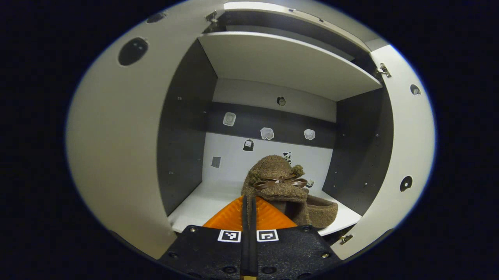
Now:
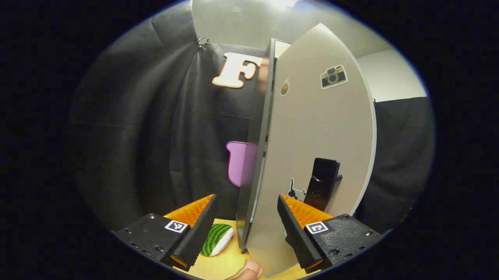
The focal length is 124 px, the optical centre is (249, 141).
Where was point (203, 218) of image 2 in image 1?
on the gripper
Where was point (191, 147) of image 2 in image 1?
hidden
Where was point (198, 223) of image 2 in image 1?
on the gripper
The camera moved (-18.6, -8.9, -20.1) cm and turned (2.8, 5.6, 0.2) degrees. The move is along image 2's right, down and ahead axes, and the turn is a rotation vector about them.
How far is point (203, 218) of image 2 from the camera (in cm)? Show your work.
Match in image 1: it moves with the camera, so can't triangulate
Depth: about 8.3 cm
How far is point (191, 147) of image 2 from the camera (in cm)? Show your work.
Match in image 1: hidden, so can't triangulate
Depth: about 61.1 cm
